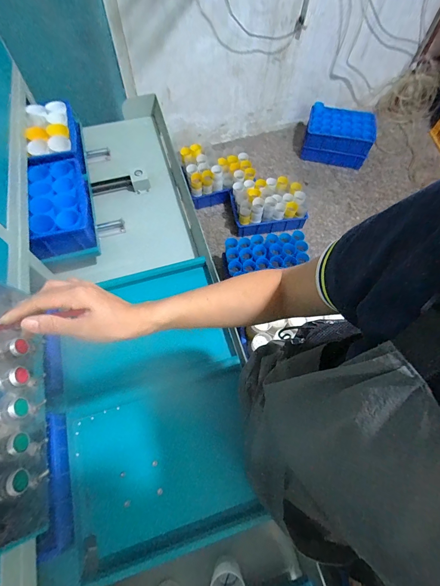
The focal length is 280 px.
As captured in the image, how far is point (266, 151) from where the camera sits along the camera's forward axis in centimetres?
177.0

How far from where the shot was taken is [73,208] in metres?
0.752

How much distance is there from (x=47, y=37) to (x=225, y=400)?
57.82 inches

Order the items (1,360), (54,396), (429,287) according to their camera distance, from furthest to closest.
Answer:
(54,396) → (1,360) → (429,287)

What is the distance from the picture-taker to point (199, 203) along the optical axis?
1.589 metres

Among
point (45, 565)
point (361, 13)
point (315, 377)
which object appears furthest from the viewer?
point (361, 13)

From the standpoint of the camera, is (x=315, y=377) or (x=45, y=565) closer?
(x=315, y=377)

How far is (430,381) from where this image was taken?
18.7cm

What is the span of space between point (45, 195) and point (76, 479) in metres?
0.688

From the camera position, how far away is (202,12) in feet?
3.856

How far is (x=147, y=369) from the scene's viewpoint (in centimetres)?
67.9

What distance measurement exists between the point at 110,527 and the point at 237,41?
5.923ft

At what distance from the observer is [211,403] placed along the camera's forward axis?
2.180 ft

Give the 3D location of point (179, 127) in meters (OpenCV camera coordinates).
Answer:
(-0.237, -0.966, 1.653)

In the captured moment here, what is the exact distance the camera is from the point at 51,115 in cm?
91.3

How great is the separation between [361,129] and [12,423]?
77.58 inches

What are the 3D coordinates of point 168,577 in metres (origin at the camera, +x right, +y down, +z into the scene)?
(-0.103, 0.571, 0.571)

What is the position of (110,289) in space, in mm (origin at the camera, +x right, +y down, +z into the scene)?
(-290, -10, 754)

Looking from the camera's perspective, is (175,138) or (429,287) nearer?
(429,287)

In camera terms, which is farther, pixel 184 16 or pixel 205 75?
pixel 205 75

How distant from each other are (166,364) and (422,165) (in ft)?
6.460

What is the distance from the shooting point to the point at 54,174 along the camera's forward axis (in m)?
0.789

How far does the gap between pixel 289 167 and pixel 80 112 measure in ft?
3.812
